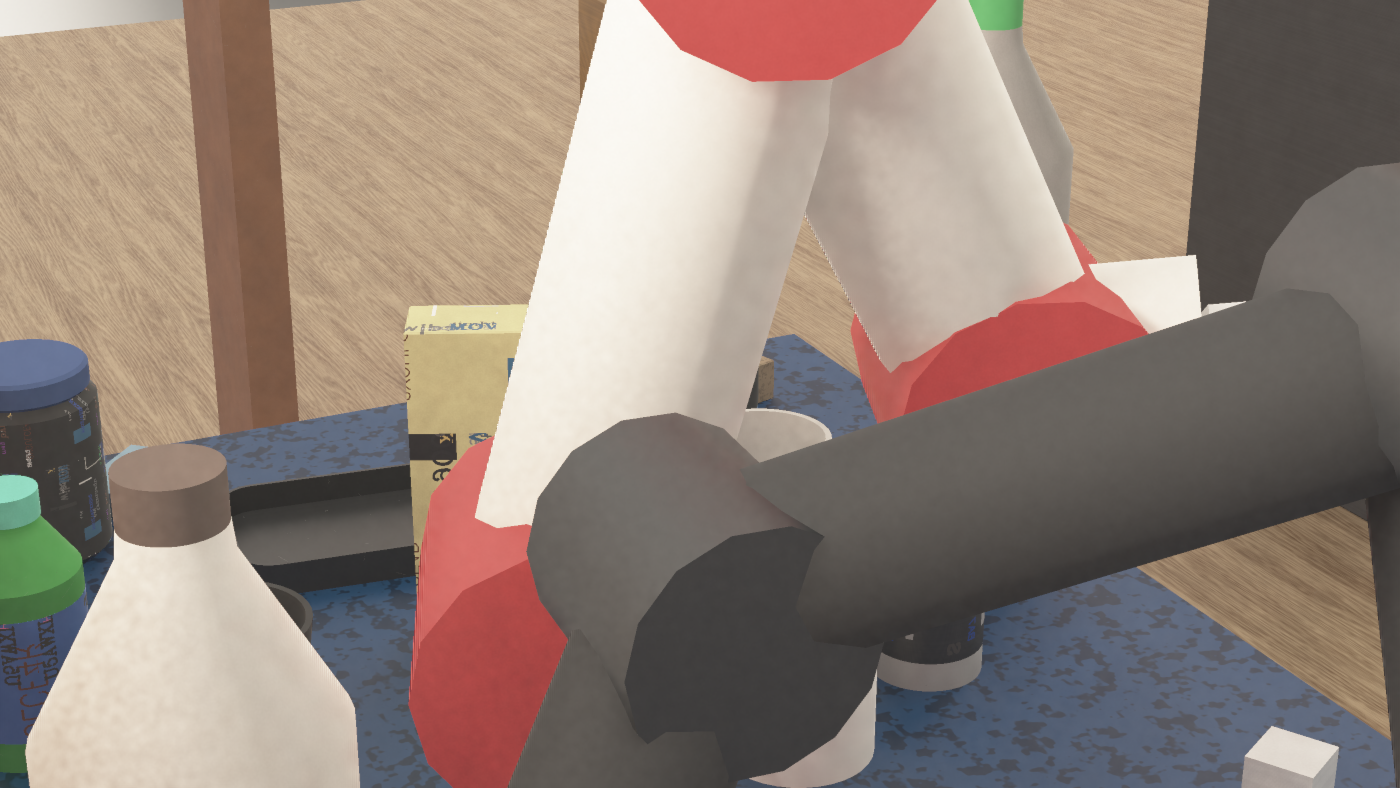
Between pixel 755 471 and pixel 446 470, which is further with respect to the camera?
pixel 446 470

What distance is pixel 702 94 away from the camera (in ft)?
2.226

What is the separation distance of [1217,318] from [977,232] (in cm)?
24.4

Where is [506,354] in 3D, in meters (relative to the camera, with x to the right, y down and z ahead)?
(-0.090, -0.018, 1.055)

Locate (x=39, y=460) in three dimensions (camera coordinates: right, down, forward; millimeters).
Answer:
(-344, 35, 1178)

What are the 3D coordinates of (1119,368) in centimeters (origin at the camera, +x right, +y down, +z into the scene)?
(9.3, -0.6, 50.2)

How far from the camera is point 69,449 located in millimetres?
1187

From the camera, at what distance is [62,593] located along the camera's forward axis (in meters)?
1.009

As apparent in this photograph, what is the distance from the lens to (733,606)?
1.680ft

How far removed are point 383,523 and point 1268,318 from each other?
0.830m

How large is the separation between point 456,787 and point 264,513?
1.831ft

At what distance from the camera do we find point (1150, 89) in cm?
479.9

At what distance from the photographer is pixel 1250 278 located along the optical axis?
2.974 m

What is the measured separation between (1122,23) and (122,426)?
9.885ft

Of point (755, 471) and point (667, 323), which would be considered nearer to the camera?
point (755, 471)

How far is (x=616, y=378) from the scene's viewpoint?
712 millimetres

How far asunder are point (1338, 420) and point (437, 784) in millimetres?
619

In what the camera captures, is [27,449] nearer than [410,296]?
Yes

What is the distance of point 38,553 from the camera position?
3.295 ft

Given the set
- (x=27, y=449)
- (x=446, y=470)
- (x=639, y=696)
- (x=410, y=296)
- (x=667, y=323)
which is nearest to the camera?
(x=639, y=696)

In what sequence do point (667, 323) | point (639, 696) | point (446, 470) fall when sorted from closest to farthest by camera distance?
point (639, 696), point (667, 323), point (446, 470)

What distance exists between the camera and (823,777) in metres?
1.017

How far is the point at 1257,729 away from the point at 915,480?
0.611 metres
